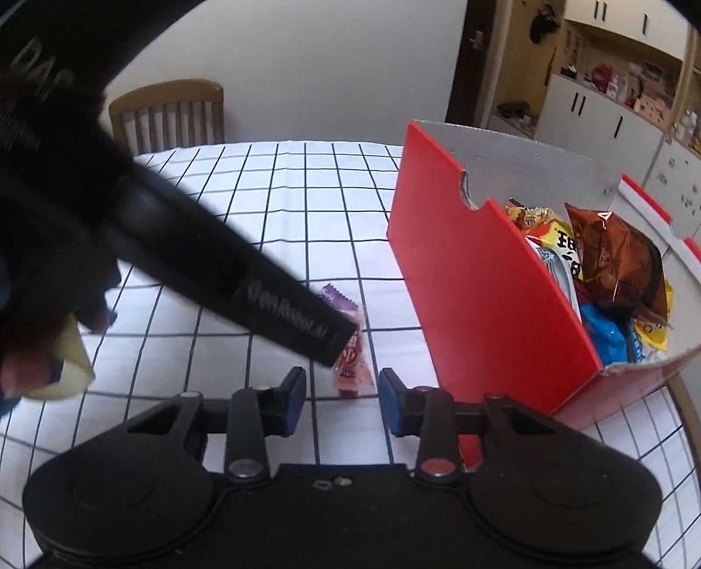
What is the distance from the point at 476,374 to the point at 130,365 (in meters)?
0.204

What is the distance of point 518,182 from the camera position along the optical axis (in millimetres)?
254

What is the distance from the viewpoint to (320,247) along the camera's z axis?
26.5 centimetres

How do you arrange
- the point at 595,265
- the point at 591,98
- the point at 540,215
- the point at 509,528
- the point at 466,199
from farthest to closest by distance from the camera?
the point at 591,98
the point at 540,215
the point at 595,265
the point at 466,199
the point at 509,528

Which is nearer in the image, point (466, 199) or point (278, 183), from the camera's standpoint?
point (466, 199)

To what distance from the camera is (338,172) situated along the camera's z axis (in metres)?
0.362

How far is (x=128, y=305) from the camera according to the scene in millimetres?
206

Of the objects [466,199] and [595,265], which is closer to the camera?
[466,199]

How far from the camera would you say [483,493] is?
0.047 meters

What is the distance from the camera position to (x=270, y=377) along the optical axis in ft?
0.596

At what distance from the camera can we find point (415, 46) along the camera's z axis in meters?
0.823

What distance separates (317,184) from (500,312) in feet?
0.870

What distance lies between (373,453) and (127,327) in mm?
184

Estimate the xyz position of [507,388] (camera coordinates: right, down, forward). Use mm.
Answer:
(68, 38, 121)

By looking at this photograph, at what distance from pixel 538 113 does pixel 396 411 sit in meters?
2.802

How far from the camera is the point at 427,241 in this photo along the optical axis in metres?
0.199

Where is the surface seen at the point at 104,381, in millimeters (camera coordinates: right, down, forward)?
(-155, 53, 163)

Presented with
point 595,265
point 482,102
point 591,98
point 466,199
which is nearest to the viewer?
point 466,199

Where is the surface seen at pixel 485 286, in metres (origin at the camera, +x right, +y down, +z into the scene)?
(0.063, -0.005, 0.138)

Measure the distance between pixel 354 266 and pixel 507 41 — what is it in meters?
2.920

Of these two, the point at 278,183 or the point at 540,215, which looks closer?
the point at 540,215

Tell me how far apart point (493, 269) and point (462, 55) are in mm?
2946

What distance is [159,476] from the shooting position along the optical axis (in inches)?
1.88
